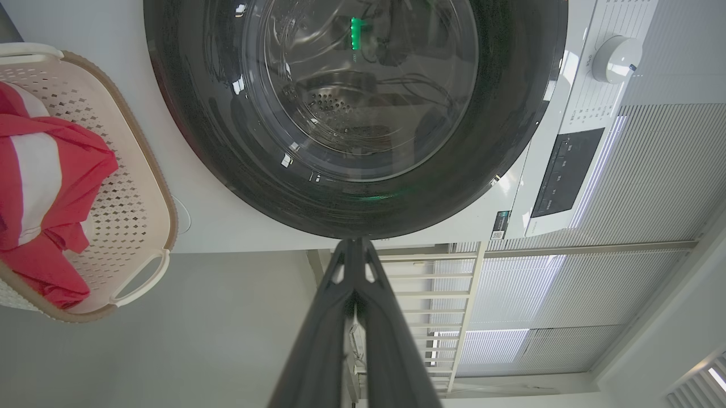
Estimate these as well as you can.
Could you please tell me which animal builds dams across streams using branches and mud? The beaver
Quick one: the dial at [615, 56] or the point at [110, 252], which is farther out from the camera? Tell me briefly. The point at [110, 252] is deeper.
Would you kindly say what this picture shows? It shows a robot gripper in front of a white washing machine, with a basket of laundry off to the left.
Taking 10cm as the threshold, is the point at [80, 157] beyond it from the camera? Yes.
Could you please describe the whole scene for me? A white front-loading washing machine with a large, dark-rimmed round door fills much of the view, with its dial and dark display panel towards the right. A pale perforated basket holding red and white fabric is on the left, and dark gripper fingers reach in from the bottom. A pale railing and ribbed panels can be seen in the background on the right.
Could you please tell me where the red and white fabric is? The red and white fabric is in the pale perforated basket.
